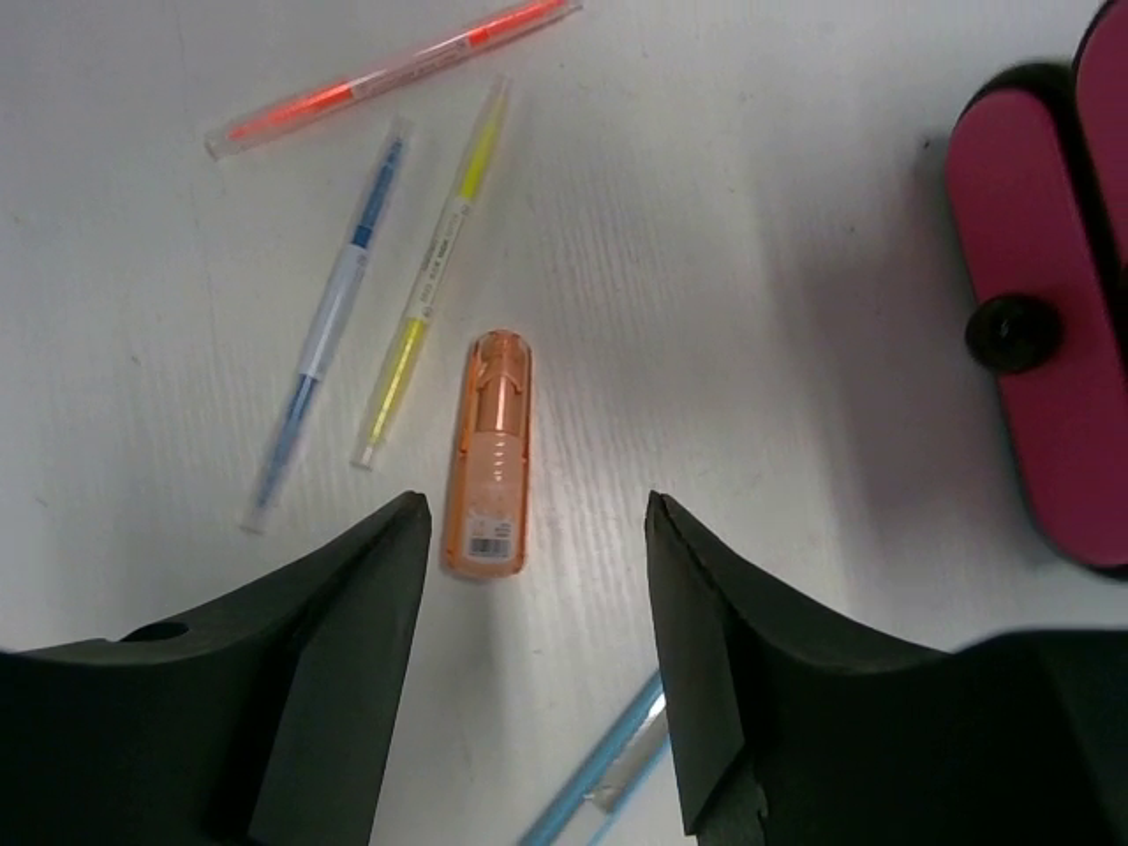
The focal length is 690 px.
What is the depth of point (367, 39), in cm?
25.5
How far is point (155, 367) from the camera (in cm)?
22.8
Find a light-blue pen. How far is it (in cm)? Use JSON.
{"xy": [607, 767], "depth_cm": 24.0}
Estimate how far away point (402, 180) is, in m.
0.251
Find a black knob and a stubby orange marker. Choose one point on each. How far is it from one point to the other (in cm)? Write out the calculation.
Black knob: at (1009, 332), depth: about 24.6 cm
Stubby orange marker: at (490, 453), depth: about 23.4 cm
Gap in the image plane: about 19.0 cm
Depth gap = 24.6 - 23.4 = 1.2 cm
Distance = sqrt(gap in the image plane^2 + depth gap^2) = sqrt(19.0^2 + 1.2^2) = 19.0 cm
